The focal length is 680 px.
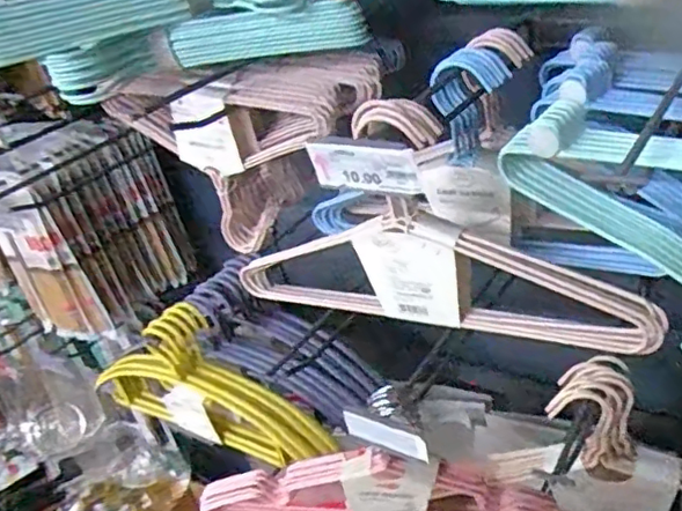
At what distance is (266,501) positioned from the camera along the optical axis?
0.761 m

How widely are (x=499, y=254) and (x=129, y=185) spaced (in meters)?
0.726

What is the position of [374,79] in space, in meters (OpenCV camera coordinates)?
(0.037, -0.187, 0.713)

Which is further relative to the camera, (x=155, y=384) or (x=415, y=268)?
(x=155, y=384)

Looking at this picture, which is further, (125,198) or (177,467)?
(177,467)

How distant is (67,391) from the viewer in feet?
4.907

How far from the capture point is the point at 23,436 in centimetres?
160.7

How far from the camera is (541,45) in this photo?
673mm

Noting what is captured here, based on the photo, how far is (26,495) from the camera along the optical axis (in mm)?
1687

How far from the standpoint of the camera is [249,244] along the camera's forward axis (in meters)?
0.815

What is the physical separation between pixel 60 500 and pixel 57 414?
0.262 meters

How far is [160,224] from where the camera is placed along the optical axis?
1176mm

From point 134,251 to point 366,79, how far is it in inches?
24.28

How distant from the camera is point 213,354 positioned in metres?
0.902

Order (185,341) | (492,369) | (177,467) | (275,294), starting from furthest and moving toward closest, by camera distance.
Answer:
(177,467) → (492,369) → (185,341) → (275,294)

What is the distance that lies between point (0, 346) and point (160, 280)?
341 mm

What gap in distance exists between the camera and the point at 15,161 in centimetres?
106.0

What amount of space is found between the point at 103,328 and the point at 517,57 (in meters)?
0.822

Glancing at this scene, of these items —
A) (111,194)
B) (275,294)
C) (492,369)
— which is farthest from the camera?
(111,194)

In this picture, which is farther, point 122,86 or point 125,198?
point 125,198

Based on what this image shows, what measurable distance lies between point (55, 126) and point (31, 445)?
841 millimetres

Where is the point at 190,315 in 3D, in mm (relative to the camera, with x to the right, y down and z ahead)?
(-183, 73, 878)

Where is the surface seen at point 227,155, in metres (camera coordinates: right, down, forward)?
(-0.116, -0.106, 0.734)
